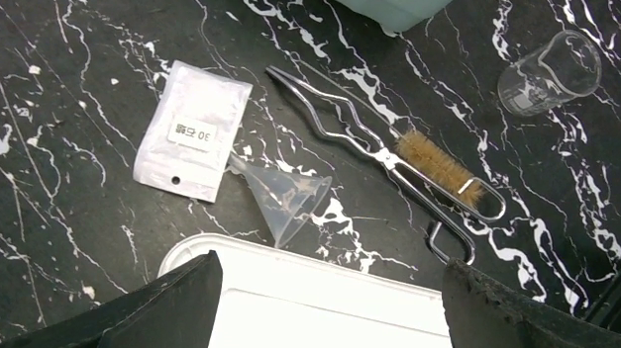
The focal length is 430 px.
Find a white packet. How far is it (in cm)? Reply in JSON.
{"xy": [192, 130], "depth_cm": 30.2}
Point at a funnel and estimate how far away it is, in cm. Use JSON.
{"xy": [288, 194], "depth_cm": 33.3}
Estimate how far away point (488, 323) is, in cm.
10.5
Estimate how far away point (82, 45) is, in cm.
29.5
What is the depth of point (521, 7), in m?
0.433
